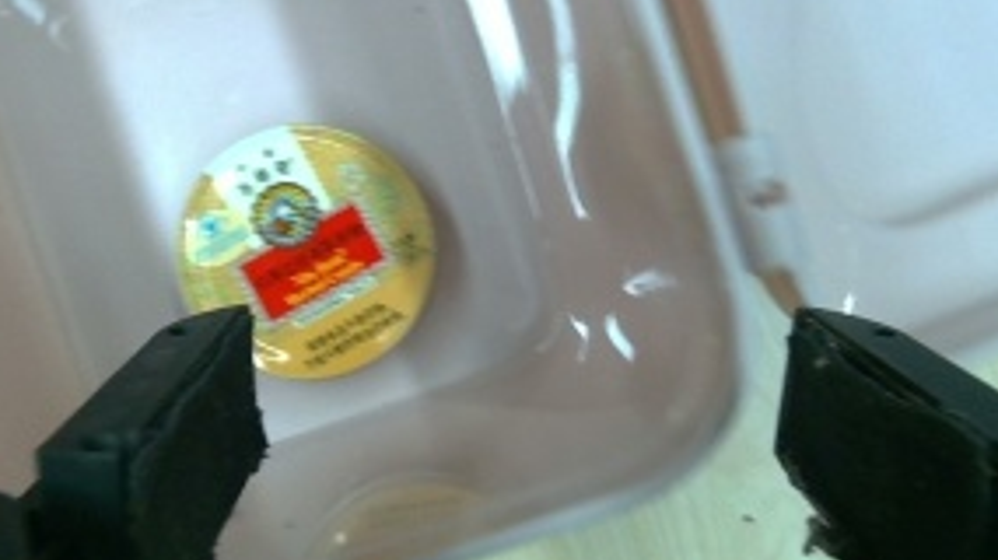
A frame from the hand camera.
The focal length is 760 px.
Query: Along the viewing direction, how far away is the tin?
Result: 208 mm
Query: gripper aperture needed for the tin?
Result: 68 mm
